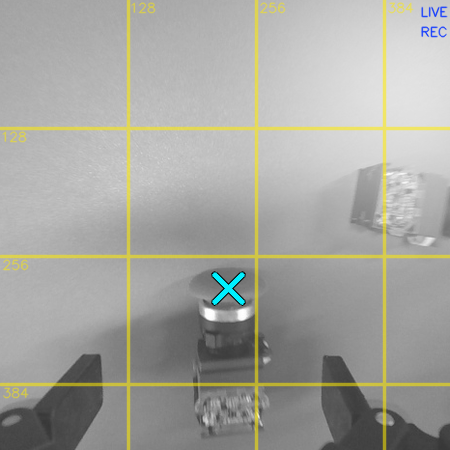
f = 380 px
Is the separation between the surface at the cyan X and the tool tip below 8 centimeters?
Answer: yes
